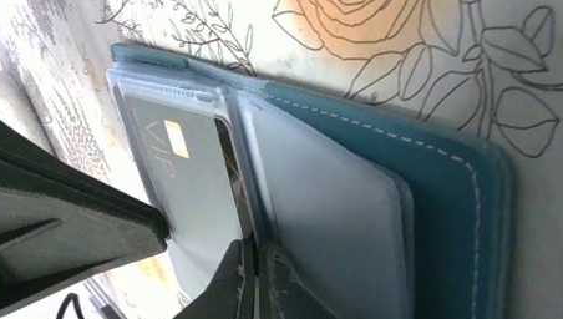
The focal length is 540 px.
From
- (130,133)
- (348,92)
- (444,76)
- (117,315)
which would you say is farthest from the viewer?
(117,315)

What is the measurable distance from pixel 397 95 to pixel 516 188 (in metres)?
0.024

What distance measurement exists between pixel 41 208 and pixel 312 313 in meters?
0.122

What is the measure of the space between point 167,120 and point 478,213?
9.7 centimetres

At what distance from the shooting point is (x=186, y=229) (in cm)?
17.7

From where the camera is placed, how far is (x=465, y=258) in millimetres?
88

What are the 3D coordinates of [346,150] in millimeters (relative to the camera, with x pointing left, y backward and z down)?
(-12, -103, -2)

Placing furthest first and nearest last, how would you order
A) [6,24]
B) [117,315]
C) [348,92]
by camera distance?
[117,315]
[6,24]
[348,92]

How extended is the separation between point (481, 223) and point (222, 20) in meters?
0.079

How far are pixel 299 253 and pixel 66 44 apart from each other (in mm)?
204

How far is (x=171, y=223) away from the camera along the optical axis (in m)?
0.185

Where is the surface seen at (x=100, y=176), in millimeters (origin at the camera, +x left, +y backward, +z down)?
(118, -346, 11)

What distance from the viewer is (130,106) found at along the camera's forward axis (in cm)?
17.3

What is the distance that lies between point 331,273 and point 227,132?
41mm

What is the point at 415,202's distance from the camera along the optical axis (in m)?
0.094

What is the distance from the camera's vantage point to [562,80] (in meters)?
0.066

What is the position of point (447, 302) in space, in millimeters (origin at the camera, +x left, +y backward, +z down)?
(-30, -96, 26)

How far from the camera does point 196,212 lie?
0.542 ft

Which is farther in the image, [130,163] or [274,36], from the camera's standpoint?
[130,163]

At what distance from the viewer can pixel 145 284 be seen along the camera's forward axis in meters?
0.363

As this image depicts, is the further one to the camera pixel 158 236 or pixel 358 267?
pixel 158 236

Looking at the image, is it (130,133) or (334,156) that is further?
(130,133)

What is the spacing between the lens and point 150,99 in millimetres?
159
